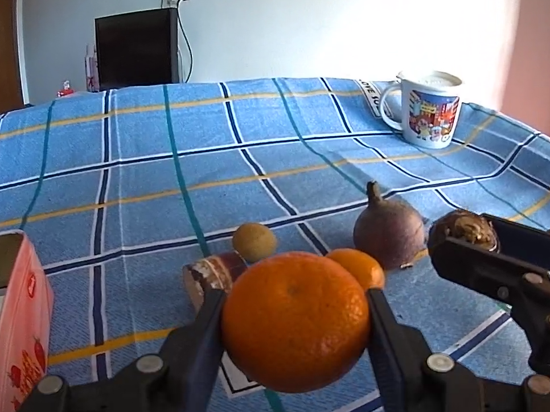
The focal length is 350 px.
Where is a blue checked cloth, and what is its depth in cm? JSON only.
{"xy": [126, 185], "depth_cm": 30.6}
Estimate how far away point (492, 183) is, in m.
0.369
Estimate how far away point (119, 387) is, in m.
0.065
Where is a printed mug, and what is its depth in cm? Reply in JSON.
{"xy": [429, 113], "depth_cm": 42.4}
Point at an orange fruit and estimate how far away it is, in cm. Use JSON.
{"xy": [296, 324], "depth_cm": 9.2}
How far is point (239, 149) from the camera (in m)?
0.389
